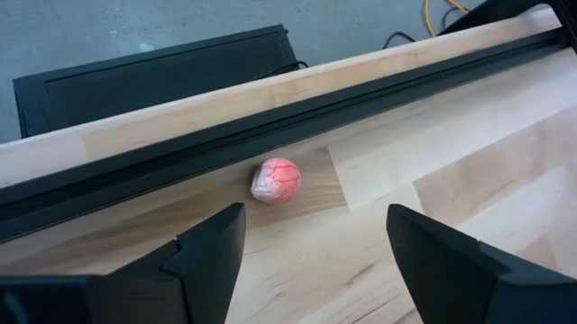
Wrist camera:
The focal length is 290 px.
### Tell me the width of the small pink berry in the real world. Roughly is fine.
About 26 mm.

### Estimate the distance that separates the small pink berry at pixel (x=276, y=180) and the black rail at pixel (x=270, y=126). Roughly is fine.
About 30 mm.

